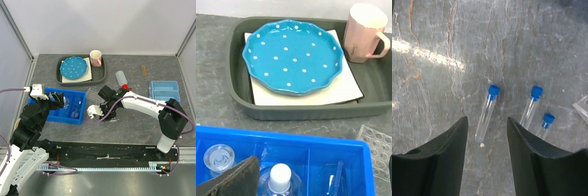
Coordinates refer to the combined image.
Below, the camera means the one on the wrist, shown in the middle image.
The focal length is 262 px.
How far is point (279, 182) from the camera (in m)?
0.331
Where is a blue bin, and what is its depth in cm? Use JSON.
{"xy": [244, 131], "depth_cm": 37.9}
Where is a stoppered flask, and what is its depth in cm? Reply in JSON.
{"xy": [278, 186], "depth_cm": 34.0}
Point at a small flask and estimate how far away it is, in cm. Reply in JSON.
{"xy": [218, 157], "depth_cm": 34.3}
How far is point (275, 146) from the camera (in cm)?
40.1
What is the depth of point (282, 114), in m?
0.470
